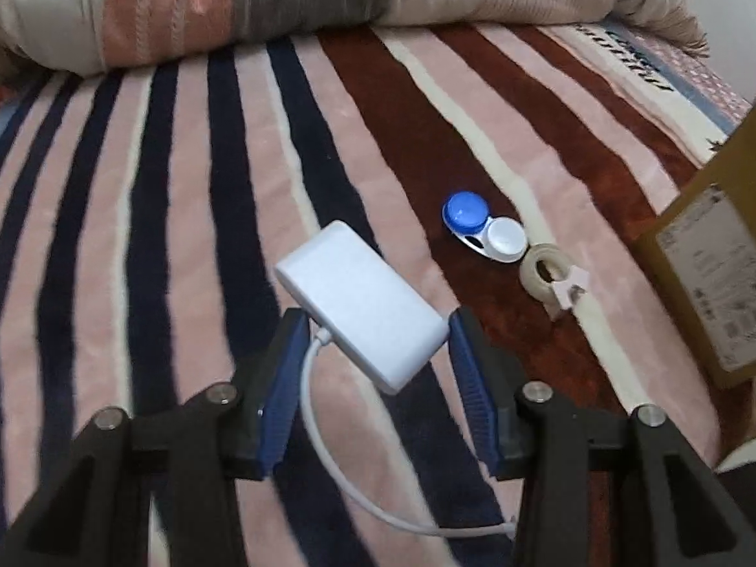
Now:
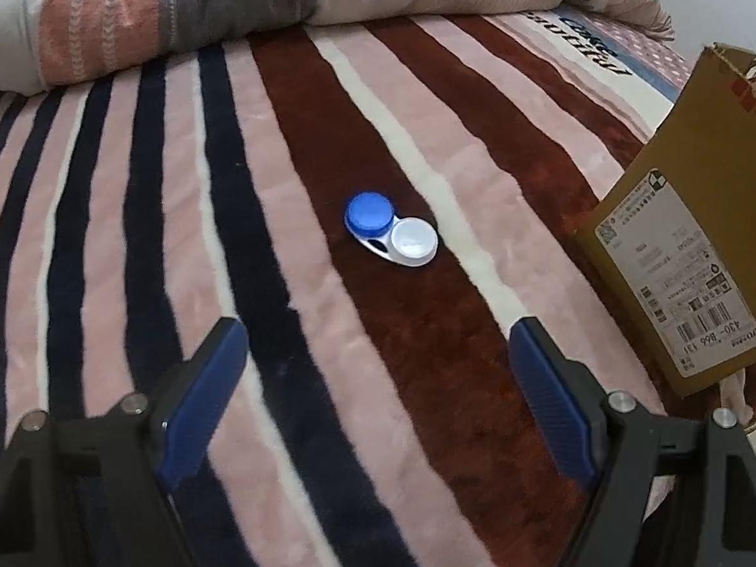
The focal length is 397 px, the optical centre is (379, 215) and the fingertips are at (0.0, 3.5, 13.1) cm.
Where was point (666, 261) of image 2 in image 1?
[719, 266]
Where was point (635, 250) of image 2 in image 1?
[692, 255]
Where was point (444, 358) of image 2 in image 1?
[534, 349]
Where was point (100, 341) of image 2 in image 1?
[194, 330]
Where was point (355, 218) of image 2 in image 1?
[453, 215]
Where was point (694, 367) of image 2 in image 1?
[737, 362]
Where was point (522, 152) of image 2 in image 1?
[589, 162]
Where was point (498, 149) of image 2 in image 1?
[568, 157]
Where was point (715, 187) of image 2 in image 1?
out of view
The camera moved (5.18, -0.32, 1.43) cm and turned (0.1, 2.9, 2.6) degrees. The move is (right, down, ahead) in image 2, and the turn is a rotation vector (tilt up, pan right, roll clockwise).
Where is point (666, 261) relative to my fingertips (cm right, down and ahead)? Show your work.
Match in image 1: (719, 266)
Lens distortion: too large to triangulate
Depth by eye ≈ 19.8 cm
Right of the camera ≈ 17.8 cm
Down from the camera ≈ 2.9 cm
From the fingertips = (right, down, depth) − fingertips = (17.8, 2.9, 19.8) − (0.0, 3.5, 13.1) = (17.8, -0.6, 6.7) cm
Would the fingertips close on that exact spot? no
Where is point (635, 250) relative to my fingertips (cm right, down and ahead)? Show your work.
Match in image 1: (692, 255)
Lens distortion: too large to triangulate
Depth by eye ≈ 22.0 cm
Right of the camera ≈ 16.8 cm
Down from the camera ≈ 2.3 cm
From the fingertips = (right, down, depth) − fingertips = (16.8, 2.3, 22.0) − (0.0, 3.5, 13.1) = (16.8, -1.2, 8.9) cm
Would the fingertips close on that exact spot? no
